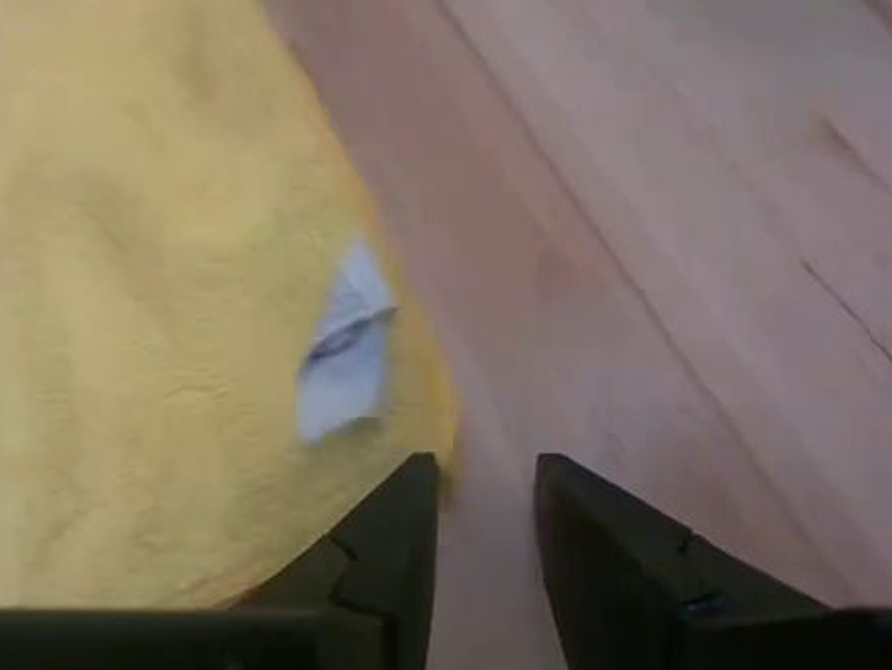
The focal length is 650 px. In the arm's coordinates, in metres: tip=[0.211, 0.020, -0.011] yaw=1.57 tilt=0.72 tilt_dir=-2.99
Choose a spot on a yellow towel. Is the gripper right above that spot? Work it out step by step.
Yellow towel: pixel (75, 211)
Spot straight below the gripper: (486, 483)
Offset right in the image ≈ -0.090 m
Offset up in the image ≈ 0.062 m
Image right, in the arm's axes = (cos(yaw), sin(yaw)) = (cos(1.57), sin(1.57)) = (0.001, 1.000)
Image up, in the arm's axes = (-sin(yaw), cos(yaw)) = (-1.000, 0.001)
Move = offset right * image right + offset up * image up = -0.090 * (0.001, 1.000) + 0.062 * (-1.000, 0.001) = (-0.062, -0.090) m
New position = tip + move = (0.211, 0.020) + (-0.062, -0.090) = (0.149, -0.070) m
Length of the move = sqrt((-0.062)^2 + (-0.090)^2) = 0.109 m
Lined up (within 0.02 m)? 0.109 >= 0.02, so no
